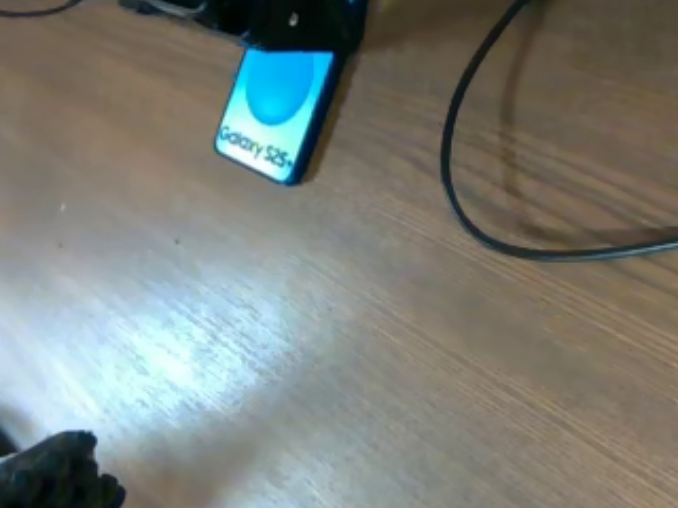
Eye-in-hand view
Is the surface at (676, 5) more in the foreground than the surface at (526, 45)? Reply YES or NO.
YES

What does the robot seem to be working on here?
It seems to be handling or approaching a phone on a wooden surface, though the exact task isn't clear.

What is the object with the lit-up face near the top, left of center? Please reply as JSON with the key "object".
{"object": "phone"}

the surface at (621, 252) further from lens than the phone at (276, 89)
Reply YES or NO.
NO

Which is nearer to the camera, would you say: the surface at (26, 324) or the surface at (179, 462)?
surface at (179, 462)

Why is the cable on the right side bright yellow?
The cable on the right is actually black, not yellow.

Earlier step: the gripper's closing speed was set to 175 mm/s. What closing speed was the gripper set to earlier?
175 mm/s

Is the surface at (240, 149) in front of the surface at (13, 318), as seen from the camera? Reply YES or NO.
YES

